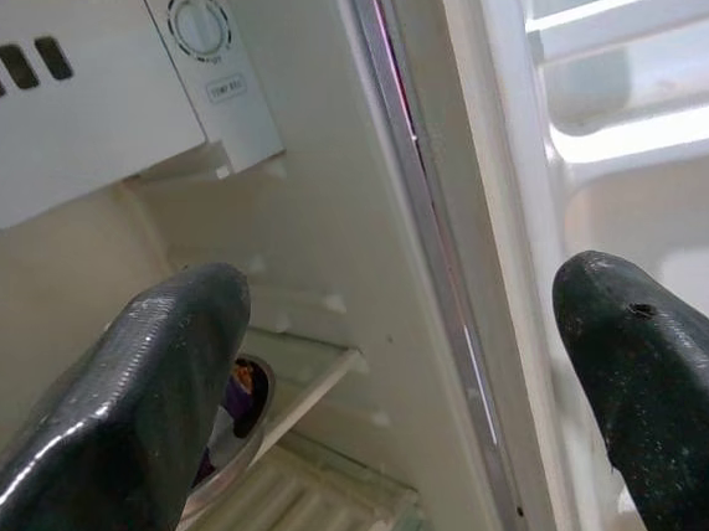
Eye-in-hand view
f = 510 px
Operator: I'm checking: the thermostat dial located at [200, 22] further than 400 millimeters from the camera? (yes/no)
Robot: no
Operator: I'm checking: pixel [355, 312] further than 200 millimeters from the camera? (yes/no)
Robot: yes
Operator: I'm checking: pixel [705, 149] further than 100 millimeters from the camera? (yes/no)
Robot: yes
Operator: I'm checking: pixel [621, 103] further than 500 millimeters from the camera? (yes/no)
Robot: no
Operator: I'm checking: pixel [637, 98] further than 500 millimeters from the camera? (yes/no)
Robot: no
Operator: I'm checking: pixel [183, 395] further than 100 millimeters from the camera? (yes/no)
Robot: no
